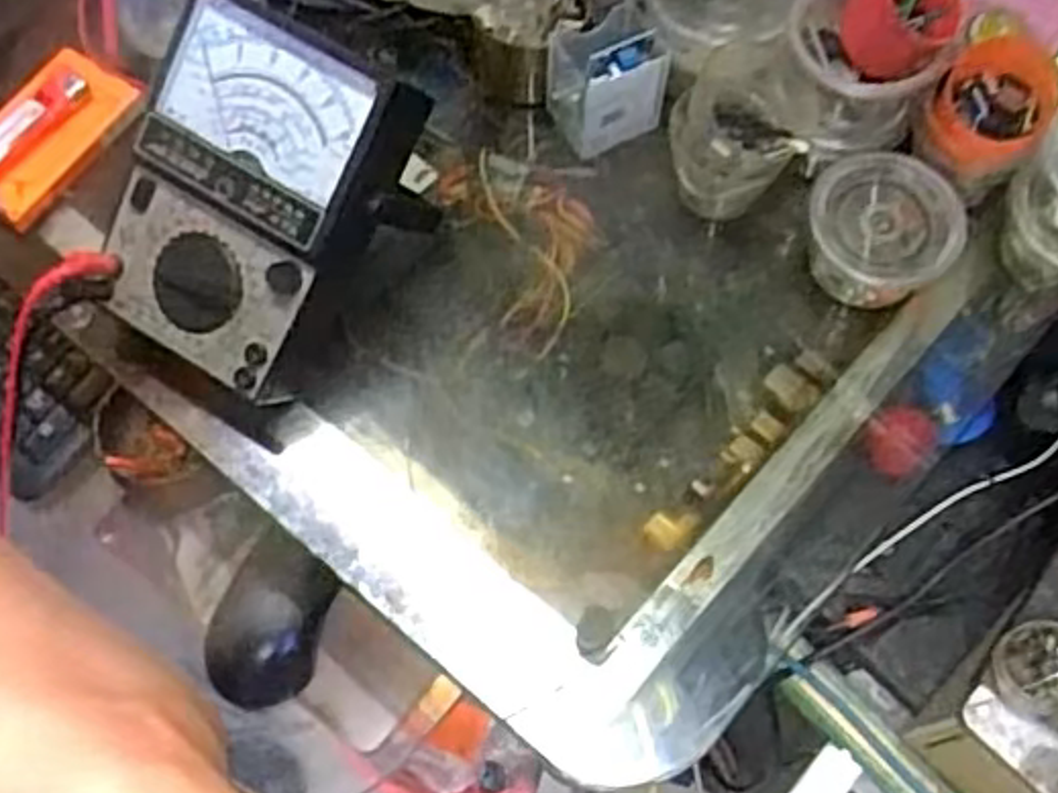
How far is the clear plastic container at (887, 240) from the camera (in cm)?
59.3
